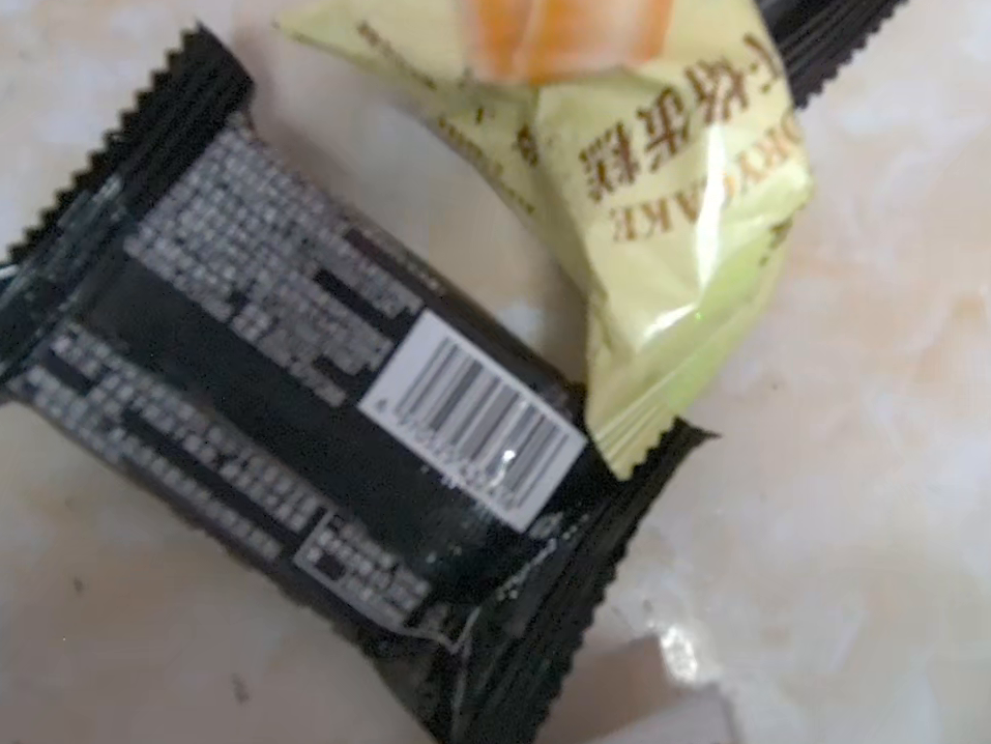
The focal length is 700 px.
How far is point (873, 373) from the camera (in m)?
0.119
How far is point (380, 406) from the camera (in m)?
0.091
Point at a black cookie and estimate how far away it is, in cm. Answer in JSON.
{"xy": [298, 412], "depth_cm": 8.9}
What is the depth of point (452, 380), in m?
0.092
